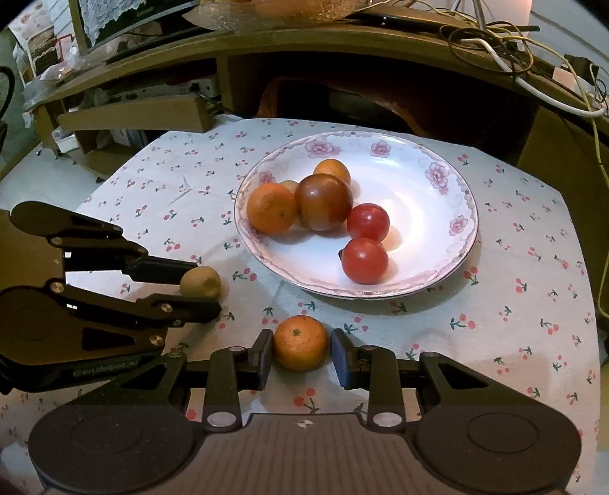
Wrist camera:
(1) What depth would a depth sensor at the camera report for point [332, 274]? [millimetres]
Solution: 191
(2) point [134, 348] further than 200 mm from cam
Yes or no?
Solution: no
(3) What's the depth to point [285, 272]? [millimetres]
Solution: 173
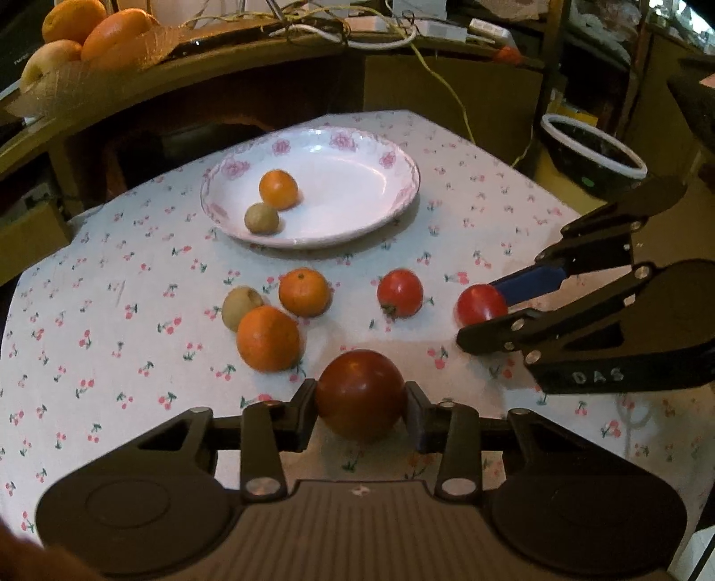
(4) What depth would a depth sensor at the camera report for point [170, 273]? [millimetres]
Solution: 231
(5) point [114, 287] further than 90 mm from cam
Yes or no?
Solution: yes
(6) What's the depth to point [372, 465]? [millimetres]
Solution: 154
